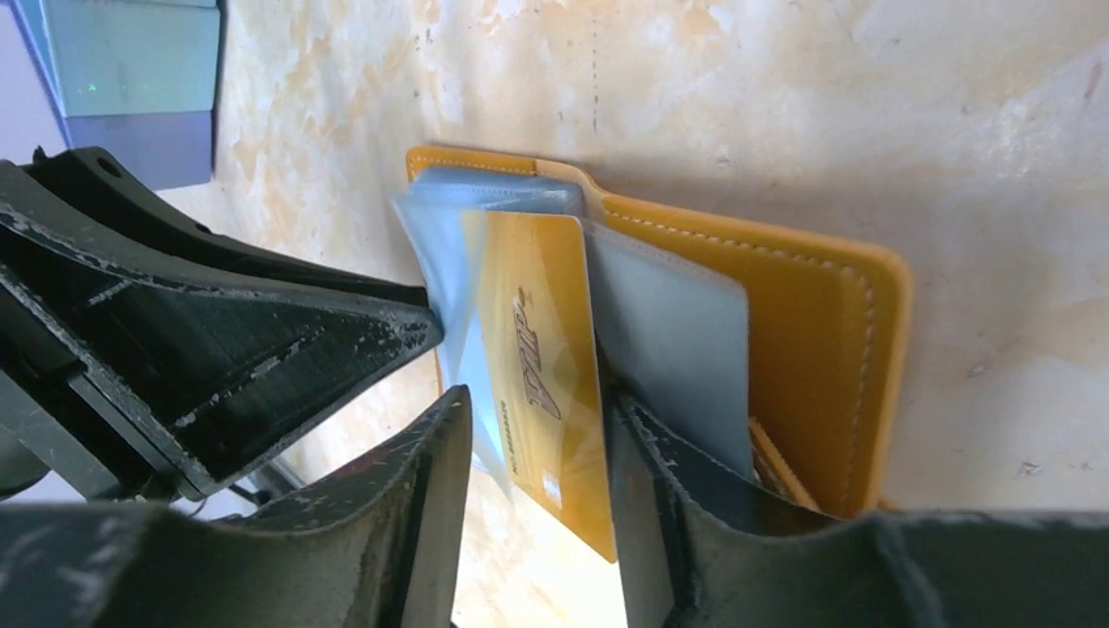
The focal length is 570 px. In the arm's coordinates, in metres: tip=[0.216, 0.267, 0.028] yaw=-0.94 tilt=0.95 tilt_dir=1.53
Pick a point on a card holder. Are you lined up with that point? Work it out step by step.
Card holder: pixel (829, 284)
Where the gripper would land if lowered vertically: (539, 395)
Error right in the image ≈ 0.065 m
Error up in the image ≈ 0.043 m
Image right, in the arm's axes = (cos(yaw), sin(yaw)) = (cos(-0.94), sin(-0.94)) = (0.590, -0.808)
Image up, in the arm's axes = (-sin(yaw), cos(yaw)) = (0.808, 0.590)
Move = error right · image right + error up · image up = 0.065 · (0.590, -0.808) + 0.043 · (0.808, 0.590) = (0.073, -0.027) m
Target = tip + move = (0.216, 0.267) + (0.073, -0.027) = (0.289, 0.240) m
Distance to move = √(0.073² + (-0.027)²) = 0.078 m
Lined up (within 0.02 m)? 0.078 ≥ 0.02, so no
